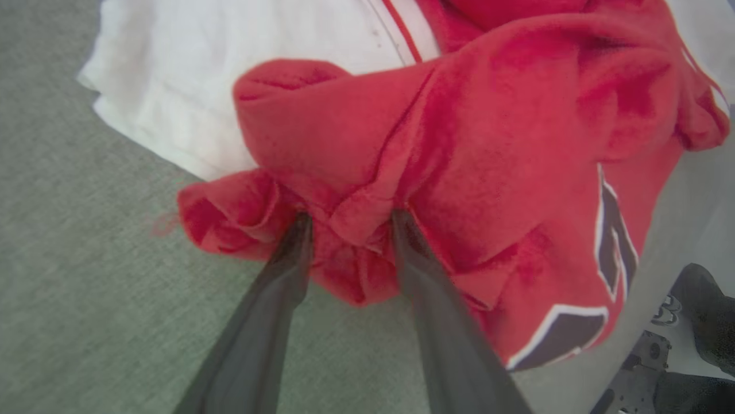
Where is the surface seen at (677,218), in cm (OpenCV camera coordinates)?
(19.2, 1.3, 16.3)

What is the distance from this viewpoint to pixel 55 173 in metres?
0.085

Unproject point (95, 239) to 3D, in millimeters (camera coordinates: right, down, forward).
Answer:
(-86, 13, 86)

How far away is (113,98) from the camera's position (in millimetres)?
91

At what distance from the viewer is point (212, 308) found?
0.301 feet

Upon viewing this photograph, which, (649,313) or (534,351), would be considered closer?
(534,351)

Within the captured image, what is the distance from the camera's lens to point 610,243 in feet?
0.325

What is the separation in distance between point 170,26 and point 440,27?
0.103 metres

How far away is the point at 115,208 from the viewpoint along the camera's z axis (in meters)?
0.088

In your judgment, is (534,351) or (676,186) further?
(676,186)

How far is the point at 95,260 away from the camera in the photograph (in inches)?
3.35

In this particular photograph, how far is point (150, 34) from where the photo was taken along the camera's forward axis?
9.5 cm

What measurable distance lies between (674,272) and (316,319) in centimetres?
21.9

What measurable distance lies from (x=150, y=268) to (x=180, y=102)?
5.6 cm

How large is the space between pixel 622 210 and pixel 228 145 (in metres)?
0.153

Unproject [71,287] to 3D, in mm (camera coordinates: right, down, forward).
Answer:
(-92, 28, 83)

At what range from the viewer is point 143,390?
8.5cm

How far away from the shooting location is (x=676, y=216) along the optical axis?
0.533 feet
